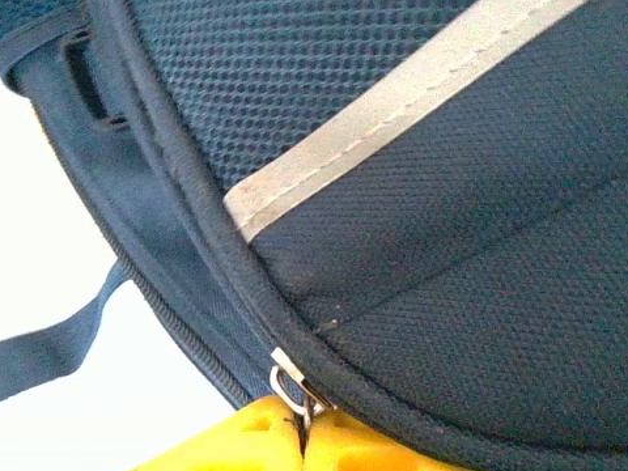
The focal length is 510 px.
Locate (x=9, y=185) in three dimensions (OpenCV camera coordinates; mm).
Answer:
(-128, -21, 208)

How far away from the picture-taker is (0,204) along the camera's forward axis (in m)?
0.208

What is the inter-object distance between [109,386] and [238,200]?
156mm

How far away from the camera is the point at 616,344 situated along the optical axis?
0.065 m

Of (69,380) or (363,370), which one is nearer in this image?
(363,370)

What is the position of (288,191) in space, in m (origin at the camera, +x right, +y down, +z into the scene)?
(-0.004, -0.007, 0.077)

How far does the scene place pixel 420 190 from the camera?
70mm

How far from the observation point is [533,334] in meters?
0.068

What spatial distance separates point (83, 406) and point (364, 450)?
17.2 cm

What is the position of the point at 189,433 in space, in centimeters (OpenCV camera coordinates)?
(-5.0, 7.9, 20.1)

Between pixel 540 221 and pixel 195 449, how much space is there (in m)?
0.056

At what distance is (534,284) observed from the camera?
2.67 inches

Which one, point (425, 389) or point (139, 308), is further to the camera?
point (139, 308)

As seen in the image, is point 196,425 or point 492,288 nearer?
point 492,288

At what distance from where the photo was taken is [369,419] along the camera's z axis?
75mm

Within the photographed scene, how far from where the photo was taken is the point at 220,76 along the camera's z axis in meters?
0.079

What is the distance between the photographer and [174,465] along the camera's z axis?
2.66 inches

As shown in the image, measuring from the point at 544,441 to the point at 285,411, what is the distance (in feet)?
0.126

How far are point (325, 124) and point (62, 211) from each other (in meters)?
0.170

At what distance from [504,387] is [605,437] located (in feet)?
0.043

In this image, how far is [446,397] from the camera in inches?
2.88
